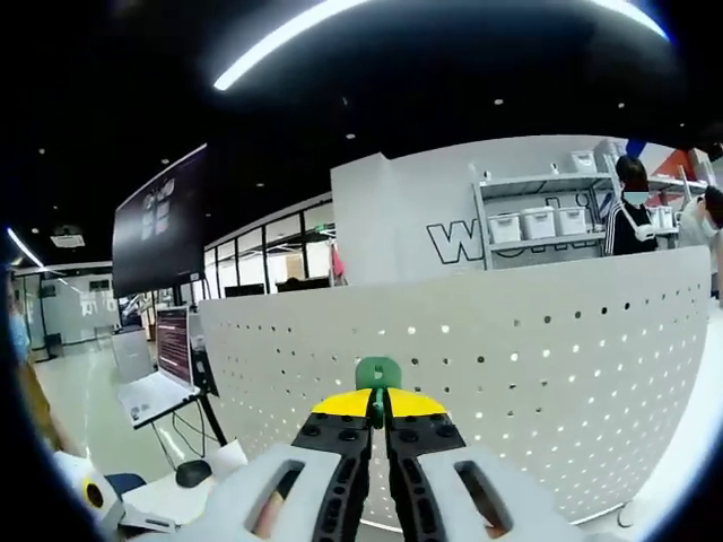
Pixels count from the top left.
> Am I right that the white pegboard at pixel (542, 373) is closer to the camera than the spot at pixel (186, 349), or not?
Yes.
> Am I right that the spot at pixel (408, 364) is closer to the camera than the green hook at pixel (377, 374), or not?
No.
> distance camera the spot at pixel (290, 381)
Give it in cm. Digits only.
23.9
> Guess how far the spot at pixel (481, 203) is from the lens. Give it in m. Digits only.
1.792
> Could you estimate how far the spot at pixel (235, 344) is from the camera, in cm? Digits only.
28.2
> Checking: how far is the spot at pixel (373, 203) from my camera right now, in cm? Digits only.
267.8
